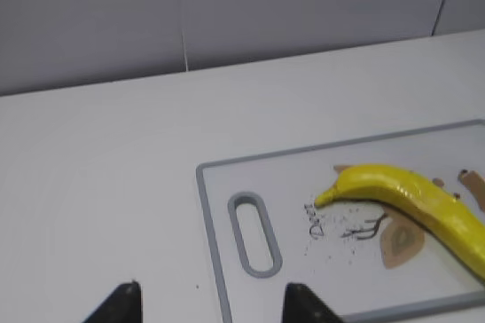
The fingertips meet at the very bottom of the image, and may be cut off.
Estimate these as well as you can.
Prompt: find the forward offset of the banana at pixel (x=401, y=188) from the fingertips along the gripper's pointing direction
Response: Roughly 0.317 m.

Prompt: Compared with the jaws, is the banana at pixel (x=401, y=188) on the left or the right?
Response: Right.

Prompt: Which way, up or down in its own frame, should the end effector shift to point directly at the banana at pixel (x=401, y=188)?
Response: Down.

